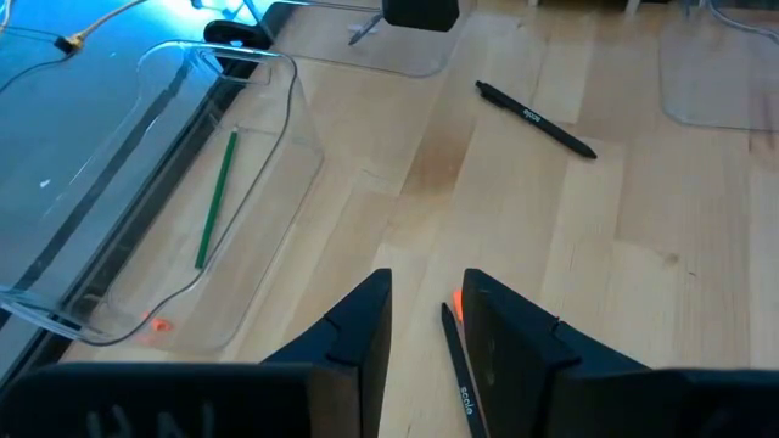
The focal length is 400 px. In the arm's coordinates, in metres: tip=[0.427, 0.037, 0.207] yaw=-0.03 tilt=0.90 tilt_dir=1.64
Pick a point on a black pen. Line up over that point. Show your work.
Black pen: at (493, 95)
Where the gripper would land: (446, 397)
Error right in the picture ~ 0.069 m
Error up in the picture ~ 0.281 m
Picture right, in the arm's axes = (cos(yaw), sin(yaw)) = (cos(-0.03), sin(-0.03)) = (1.000, -0.030)
Picture up, in the arm's axes = (-sin(yaw), cos(yaw)) = (0.030, 1.000)
Move = error right * picture right + error up * picture up = 0.069 * (1.000, -0.030) + 0.281 * (0.030, 1.000) = (0.077, 0.279) m
Target = tip + move = (0.427, 0.037) + (0.077, 0.279) = (0.504, 0.316) m
Distance to move = sqrt(0.077**2 + 0.279**2) = 0.289 m
Lined up before moving (within 0.02 m)? 0.289 >= 0.02, so no
